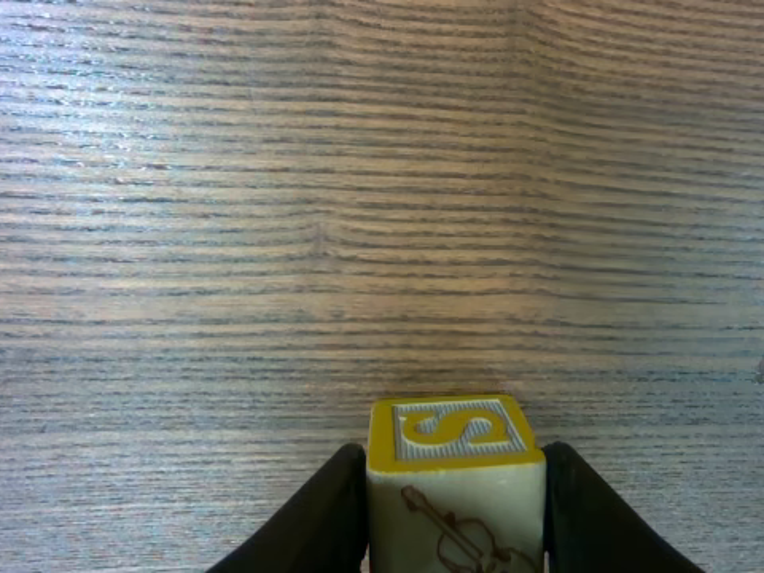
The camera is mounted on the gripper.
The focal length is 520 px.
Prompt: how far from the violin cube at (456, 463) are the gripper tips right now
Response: 1.4 centimeters away.

